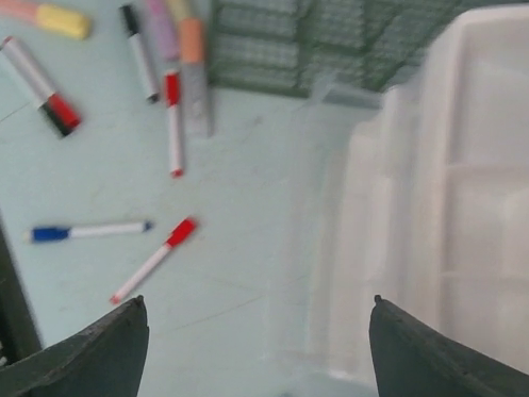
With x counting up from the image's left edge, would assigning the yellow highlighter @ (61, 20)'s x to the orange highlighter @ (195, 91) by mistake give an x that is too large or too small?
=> Too small.
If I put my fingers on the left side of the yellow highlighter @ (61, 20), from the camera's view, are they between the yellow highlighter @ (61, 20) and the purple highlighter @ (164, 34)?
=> No.
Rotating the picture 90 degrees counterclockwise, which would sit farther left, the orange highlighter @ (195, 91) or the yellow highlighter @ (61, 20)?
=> The yellow highlighter.
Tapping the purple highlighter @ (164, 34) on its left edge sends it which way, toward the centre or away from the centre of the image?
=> Toward the centre.
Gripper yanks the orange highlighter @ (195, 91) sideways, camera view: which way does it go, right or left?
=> Right.
